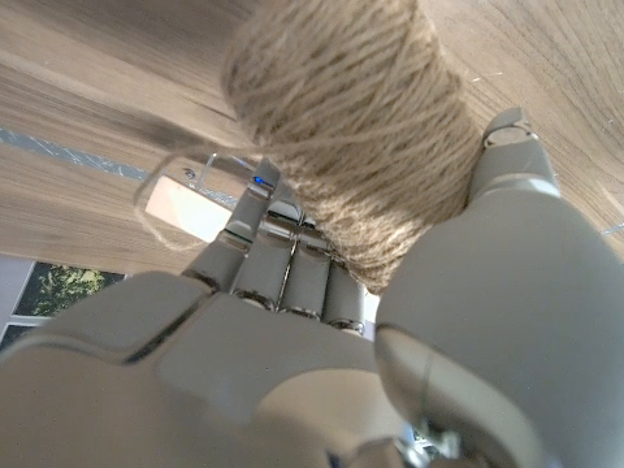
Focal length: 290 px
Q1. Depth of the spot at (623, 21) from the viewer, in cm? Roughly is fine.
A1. The spot at (623, 21) sits about 20 centimetres away.

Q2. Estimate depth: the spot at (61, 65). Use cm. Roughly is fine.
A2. It's about 23 centimetres away.

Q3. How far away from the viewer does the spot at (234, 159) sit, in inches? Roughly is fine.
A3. It's about 12 inches away.

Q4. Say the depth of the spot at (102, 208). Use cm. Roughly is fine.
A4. Close to 36 centimetres.

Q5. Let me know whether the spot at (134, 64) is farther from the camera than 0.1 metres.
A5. Yes

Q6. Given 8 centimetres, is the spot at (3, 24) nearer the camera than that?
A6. No

